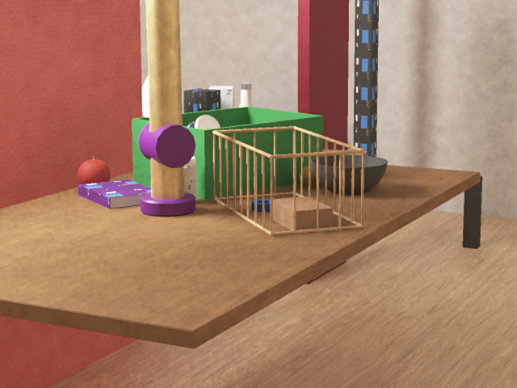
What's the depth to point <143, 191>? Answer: The depth of point <143, 191> is 2.64 meters.
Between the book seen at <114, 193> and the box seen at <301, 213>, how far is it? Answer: distance from the box seen at <301, 213> to the book seen at <114, 193> is roughly 0.52 meters
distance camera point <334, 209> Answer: The z-distance from the camera to point <334, 209> is 2.49 meters.
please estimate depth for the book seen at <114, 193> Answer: In this image, the depth of the book seen at <114, 193> is roughly 2.62 meters.
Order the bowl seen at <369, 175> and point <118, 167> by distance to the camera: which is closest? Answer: Out of the bowl seen at <369, 175> and point <118, 167>, closest to the camera is the bowl seen at <369, 175>.
